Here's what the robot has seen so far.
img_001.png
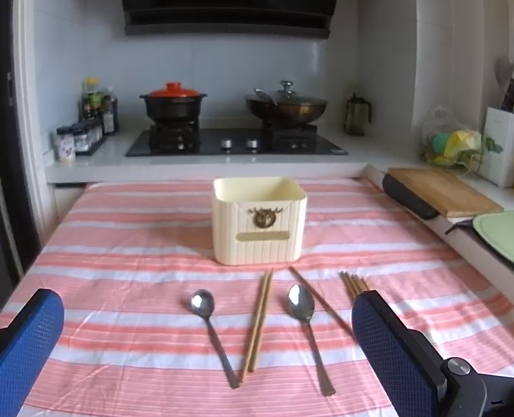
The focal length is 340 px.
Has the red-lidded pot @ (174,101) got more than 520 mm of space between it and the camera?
yes
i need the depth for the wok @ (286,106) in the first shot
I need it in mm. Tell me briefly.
Maybe 1141 mm.
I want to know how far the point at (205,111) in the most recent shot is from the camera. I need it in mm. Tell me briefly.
Somewhere near 1487 mm.
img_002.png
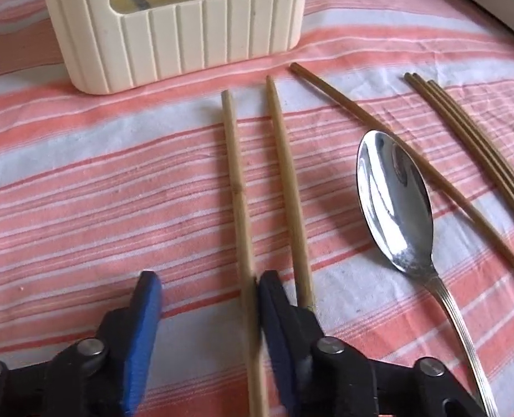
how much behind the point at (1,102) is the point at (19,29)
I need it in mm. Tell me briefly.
54 mm farther.
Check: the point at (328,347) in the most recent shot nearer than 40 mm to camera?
no
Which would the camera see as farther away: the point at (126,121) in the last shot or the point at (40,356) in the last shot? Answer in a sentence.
The point at (126,121) in the last shot sits farther back.
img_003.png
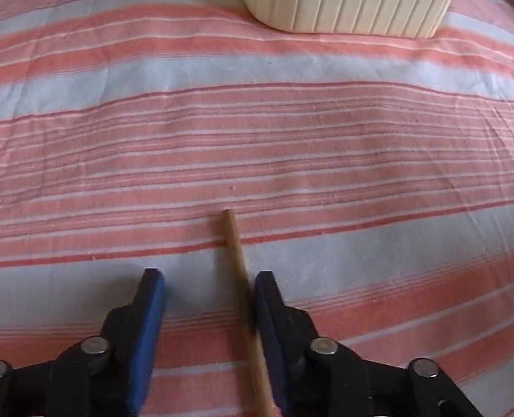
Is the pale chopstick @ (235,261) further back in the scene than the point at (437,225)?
no
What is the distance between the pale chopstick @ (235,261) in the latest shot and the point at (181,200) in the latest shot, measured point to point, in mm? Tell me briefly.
Best guess: 33 mm.
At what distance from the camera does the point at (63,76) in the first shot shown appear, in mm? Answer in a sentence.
It's roughly 1021 mm from the lens.
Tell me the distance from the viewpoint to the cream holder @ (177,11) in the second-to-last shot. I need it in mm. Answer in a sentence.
Its depth is about 155 mm.
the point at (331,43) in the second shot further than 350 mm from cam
no
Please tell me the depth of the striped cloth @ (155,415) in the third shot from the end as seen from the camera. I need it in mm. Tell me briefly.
Roughly 313 mm.
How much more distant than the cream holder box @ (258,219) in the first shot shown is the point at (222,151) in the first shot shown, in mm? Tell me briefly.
Approximately 517 mm.
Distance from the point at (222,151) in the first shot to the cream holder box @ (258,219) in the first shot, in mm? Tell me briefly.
Somewhere around 567 mm.
